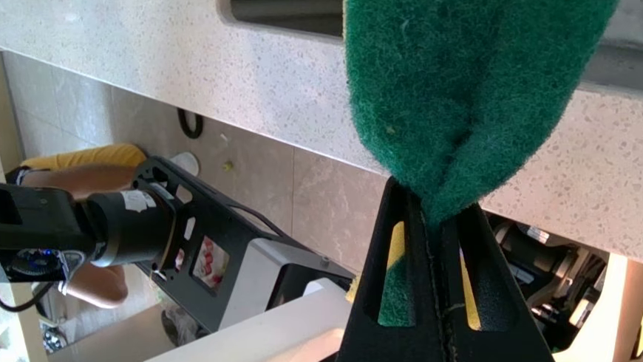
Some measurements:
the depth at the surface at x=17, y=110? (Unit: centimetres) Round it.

about 336 centimetres

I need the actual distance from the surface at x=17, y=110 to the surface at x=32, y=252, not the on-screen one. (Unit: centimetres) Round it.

about 336 centimetres

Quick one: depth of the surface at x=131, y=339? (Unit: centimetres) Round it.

about 213 centimetres

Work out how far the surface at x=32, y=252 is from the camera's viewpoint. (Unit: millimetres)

about 494 millimetres

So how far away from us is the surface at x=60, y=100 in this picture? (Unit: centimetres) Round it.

about 289 centimetres

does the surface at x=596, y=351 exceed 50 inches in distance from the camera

nope

